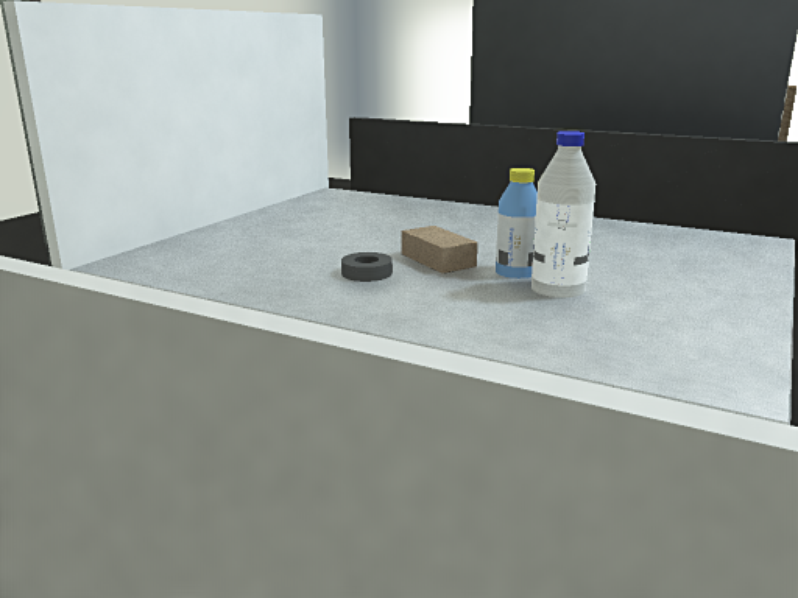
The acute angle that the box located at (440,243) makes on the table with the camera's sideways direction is 59 degrees.
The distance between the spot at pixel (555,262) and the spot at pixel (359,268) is 240 mm.
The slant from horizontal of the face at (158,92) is 90 degrees.
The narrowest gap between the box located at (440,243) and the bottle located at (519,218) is 26 mm.
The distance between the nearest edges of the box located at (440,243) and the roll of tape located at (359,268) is 49 mm.
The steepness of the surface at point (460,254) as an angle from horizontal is 89 degrees.
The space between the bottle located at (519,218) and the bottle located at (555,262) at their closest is 17 mm.
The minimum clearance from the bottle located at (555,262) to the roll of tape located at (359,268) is 178 mm.
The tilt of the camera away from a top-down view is 70 degrees.
